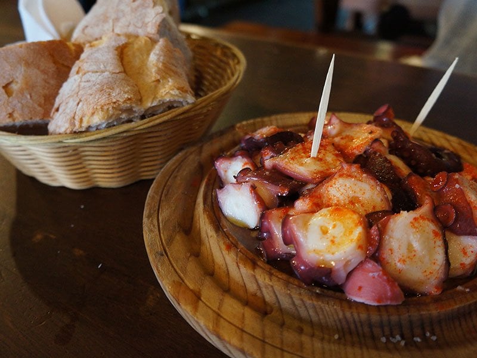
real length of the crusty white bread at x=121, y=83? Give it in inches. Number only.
3.4
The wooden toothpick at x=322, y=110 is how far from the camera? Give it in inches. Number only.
12.1
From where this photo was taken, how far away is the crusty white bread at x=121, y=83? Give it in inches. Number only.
13.9
